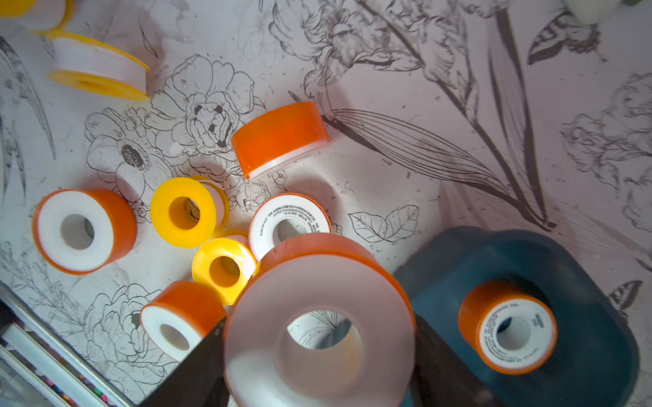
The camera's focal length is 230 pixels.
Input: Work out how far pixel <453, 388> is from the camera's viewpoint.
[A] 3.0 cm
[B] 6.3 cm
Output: B
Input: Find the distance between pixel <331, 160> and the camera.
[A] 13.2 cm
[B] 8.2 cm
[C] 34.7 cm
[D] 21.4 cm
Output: D
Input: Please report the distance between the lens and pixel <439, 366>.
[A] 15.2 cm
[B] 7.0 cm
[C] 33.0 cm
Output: B
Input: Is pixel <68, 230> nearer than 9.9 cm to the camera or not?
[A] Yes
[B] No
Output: B
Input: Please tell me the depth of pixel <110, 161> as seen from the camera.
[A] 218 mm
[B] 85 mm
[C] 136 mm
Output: A
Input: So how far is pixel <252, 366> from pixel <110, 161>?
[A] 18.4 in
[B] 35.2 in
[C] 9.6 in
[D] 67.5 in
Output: C
